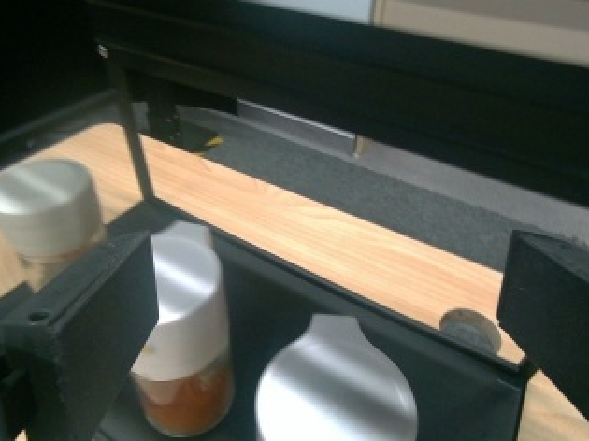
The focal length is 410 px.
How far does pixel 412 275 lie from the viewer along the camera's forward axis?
38.6cm

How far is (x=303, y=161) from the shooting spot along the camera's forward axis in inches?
69.98

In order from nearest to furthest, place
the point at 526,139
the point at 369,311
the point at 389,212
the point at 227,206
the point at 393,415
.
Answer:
the point at 393,415 → the point at 526,139 → the point at 369,311 → the point at 227,206 → the point at 389,212

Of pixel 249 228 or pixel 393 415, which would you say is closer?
pixel 393 415

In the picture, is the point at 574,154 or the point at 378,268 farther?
the point at 378,268

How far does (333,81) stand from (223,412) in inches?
8.59

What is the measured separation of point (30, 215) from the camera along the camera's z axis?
216 millimetres

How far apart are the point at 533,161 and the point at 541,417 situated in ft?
0.641

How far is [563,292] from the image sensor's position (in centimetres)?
7.7

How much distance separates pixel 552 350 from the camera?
0.081 m

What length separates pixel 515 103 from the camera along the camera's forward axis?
0.637 feet

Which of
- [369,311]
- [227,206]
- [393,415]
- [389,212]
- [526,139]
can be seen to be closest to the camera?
[393,415]

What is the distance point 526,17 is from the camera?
3.852 ft

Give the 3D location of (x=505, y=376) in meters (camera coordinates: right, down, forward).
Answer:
(0.153, 0.113, 0.293)

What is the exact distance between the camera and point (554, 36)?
116.0cm

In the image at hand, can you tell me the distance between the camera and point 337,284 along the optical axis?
35.4 centimetres

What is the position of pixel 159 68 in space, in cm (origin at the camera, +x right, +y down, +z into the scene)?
(-9.8, -11.1, 29.7)

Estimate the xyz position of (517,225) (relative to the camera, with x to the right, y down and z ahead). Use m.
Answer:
(0.813, 0.017, 1.484)

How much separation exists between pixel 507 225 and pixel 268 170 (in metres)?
0.948

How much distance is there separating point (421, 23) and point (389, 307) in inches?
49.78

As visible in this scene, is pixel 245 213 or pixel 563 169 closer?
pixel 563 169

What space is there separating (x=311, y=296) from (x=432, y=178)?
4.871 ft

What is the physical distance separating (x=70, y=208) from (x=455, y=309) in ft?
1.006
